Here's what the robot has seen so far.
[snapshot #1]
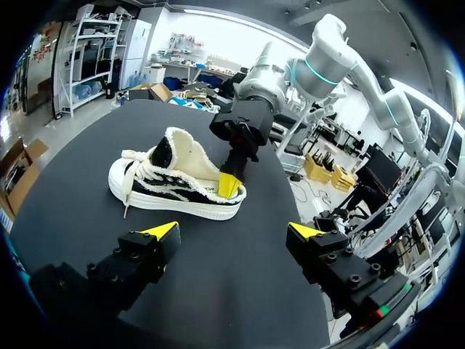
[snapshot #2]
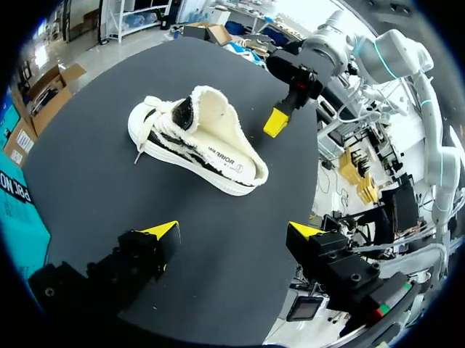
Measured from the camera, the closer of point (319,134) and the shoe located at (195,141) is the shoe located at (195,141).
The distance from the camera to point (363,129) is 50.5 inches.
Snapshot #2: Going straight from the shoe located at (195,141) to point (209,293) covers 9.0 inches.
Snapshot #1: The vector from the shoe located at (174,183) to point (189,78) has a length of 173.8 inches.
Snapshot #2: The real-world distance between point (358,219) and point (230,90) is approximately 81.2 inches.
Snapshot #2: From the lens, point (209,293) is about 7.2 inches away.
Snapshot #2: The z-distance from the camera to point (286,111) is 8.0 inches.
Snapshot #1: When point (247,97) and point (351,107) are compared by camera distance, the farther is point (351,107).
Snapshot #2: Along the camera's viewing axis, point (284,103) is 8.1 inches out.
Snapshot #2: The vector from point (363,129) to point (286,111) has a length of 72.2 inches.
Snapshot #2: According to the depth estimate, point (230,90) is 15.1 inches from the camera.
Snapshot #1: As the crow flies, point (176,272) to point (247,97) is 12.7 inches.
